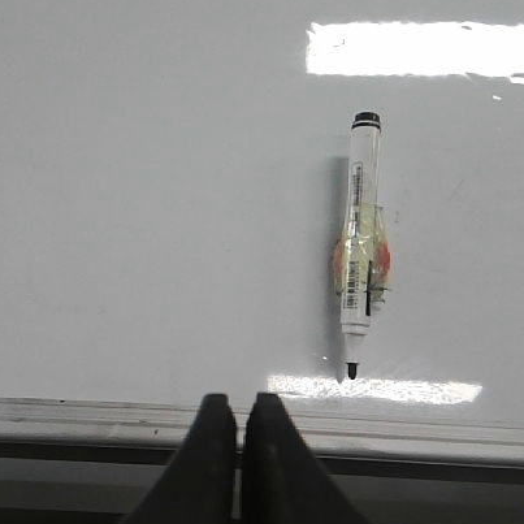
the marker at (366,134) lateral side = Right.
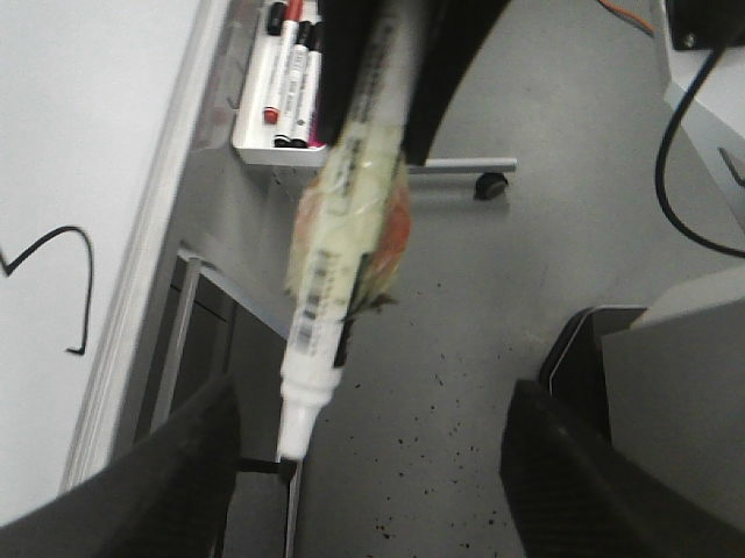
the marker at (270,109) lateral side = Left.
